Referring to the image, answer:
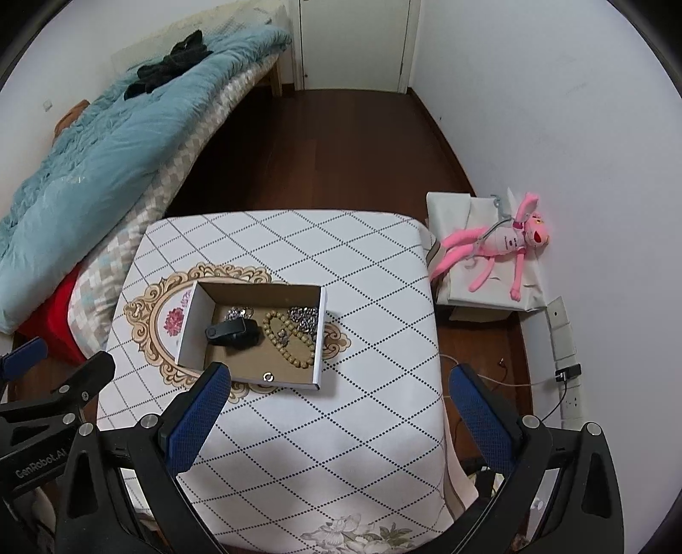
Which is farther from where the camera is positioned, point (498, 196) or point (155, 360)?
point (498, 196)

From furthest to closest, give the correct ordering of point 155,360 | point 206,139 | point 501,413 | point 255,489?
point 206,139, point 155,360, point 255,489, point 501,413

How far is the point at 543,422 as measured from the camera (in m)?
0.542

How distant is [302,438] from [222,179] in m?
1.268

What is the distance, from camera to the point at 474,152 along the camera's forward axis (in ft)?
3.199

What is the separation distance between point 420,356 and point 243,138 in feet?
5.207

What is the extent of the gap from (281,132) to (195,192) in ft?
2.099

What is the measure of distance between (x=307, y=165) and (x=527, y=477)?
53.38 inches

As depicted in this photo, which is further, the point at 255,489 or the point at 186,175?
the point at 186,175

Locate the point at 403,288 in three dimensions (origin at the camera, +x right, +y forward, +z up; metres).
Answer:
(0.099, 0.400, 0.001)

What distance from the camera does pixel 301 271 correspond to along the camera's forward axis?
0.412 metres

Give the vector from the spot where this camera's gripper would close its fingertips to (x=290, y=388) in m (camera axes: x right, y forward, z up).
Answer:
(-0.066, 0.201, -0.096)

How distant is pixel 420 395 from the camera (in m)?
0.325

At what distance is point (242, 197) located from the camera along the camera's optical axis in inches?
43.32

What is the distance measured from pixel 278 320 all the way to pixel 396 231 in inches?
9.98

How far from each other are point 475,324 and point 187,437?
93.0cm

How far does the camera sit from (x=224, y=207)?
3.519 feet

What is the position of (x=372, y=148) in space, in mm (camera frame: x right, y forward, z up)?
(183, 1287, 769)

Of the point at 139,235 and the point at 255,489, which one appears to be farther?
the point at 139,235

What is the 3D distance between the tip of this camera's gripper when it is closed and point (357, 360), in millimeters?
230

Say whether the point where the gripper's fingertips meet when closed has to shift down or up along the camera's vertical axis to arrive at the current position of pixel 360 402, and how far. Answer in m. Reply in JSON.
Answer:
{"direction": "down", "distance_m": 0.112}

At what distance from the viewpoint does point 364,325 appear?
373mm

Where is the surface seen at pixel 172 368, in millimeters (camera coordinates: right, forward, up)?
(-255, 331, -122)

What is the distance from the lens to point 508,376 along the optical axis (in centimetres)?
74.2

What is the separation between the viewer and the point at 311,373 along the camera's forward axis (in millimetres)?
338

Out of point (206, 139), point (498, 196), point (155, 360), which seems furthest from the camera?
point (498, 196)

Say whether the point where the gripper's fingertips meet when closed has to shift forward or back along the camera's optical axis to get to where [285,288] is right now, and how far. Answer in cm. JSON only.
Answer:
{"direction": "forward", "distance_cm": 20.0}
